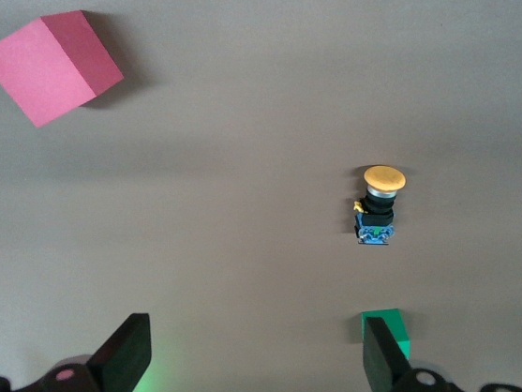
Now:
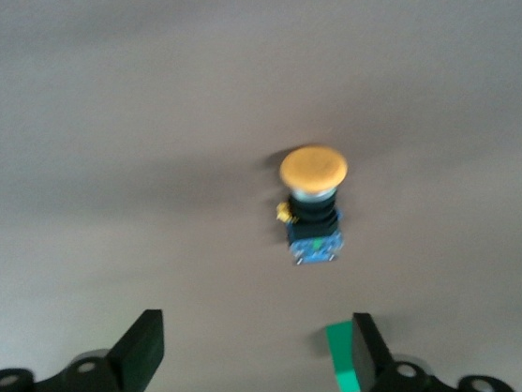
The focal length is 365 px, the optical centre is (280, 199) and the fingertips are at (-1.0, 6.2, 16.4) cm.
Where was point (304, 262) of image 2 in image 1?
[365, 243]
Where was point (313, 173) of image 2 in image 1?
[385, 179]
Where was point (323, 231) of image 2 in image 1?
[383, 221]
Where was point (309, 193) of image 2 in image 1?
[380, 192]
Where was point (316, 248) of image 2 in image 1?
[375, 233]
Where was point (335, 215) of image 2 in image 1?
[392, 212]
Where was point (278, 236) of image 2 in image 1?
[347, 227]
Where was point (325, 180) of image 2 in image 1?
[393, 184]
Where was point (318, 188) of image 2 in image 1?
[386, 189]
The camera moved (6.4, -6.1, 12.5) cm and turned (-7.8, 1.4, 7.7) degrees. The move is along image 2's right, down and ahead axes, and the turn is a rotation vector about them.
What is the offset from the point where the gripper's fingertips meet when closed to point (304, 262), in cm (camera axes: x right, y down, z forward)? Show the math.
Same point in image 1: (365, 243)
Lens distortion: small
Without the rotation = (365, 243) rotated by (7.8, -1.4, -7.7) degrees = (357, 182)
Disparity in y = 182 - 262 = -80 px
Pixels from centre = 182 - 199 = -17 px
Depth = (focal length * move down - pixels from centre * move ahead) / disparity = (365 * (-6.1) - (-17) * 12.5) / (-80) = (-2226.5 - (-212.5)) / (-80) = -2014 / (-80) = 25.2 cm
Right of the camera = (x - centre x) * depth / focal length = (304 - 280) * 25.2 / 365 = 1.7 cm
Down from the camera = (y - centre y) * depth / focal length = (262 - 199) * 25.2 / 365 = 4.3 cm
Offset = (right, down, depth) - fingertips = (1.7, 4.3, 25.2) - (-1.0, 6.2, 16.4) = (2.7, -1.9, 8.8) cm
If I closed now, would that point be between the fingertips? no
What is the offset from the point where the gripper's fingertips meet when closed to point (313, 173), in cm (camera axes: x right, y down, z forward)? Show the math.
Same point in image 1: (385, 179)
Lens distortion: small
Without the rotation = (385, 179) rotated by (7.8, -1.4, -7.7) degrees = (370, 115)
Disparity in y = 115 - 173 = -58 px
Pixels from centre = 115 - 199 = -84 px
Depth = (focal length * move down - pixels from centre * move ahead) / disparity = (365 * (-6.1) - (-84) * 12.5) / (-58) = (-2226.5 - (-1050)) / (-58) = -1176.5 / (-58) = 20.3 cm
Right of the camera = (x - centre x) * depth / focal length = (313 - 280) * 20.3 / 365 = 1.8 cm
Down from the camera = (y - centre y) * depth / focal length = (173 - 199) * 20.3 / 365 = -1.4 cm
Offset = (right, down, depth) - fingertips = (1.8, -1.4, 20.3) - (-1.0, 6.2, 16.4) = (2.8, -7.6, 3.9) cm
If I closed now, would that point be between the fingertips? no
